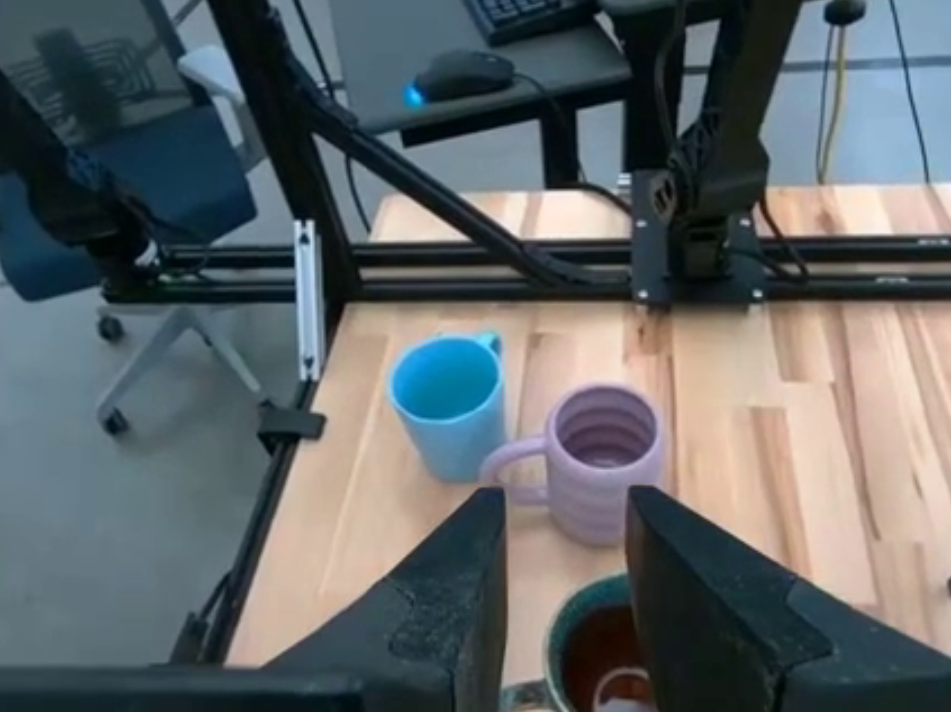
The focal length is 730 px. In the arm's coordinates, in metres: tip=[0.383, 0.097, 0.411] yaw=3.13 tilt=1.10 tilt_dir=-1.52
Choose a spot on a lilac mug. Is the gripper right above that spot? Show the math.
Lilac mug: pixel (603, 441)
Where the gripper would land: below the image
Error right in the image ≈ 0.025 m
Error up in the image ≈ 0.279 m
Image right, in the arm's axes = (cos(yaw), sin(yaw)) = (cos(3.13), sin(3.13)) = (-1.000, 0.012)
Image up, in the arm's axes = (-sin(yaw), cos(yaw)) = (-0.012, -1.000)
Move = error right × image right + error up × image up = 0.025 × (-1.000, 0.012) + 0.279 × (-0.012, -1.000) = (-0.028, -0.279) m
Target = tip + move = (0.383, 0.097) + (-0.028, -0.279) = (0.355, -0.182) m
Length of the move = √((-0.028)² + (-0.279)²) = 0.280 m
Lined up (within 0.02 m)? 0.280 ≥ 0.02, so no
